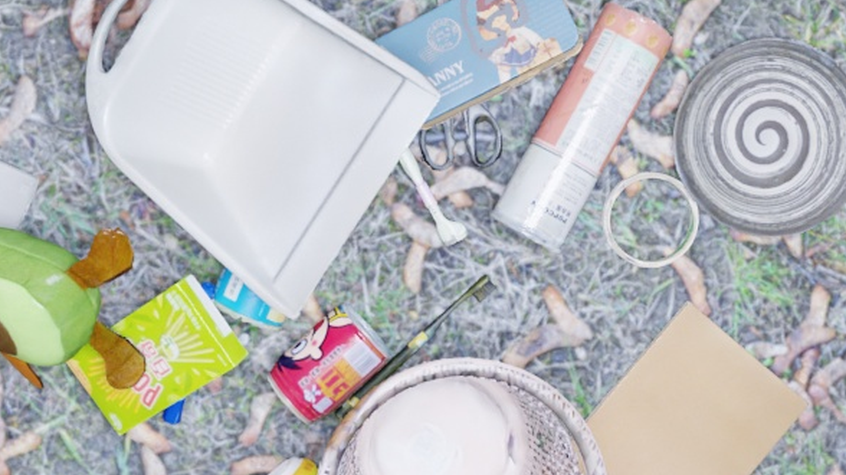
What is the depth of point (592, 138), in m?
1.118
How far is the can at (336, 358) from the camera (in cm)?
115.0
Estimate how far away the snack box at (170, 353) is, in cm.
112.6
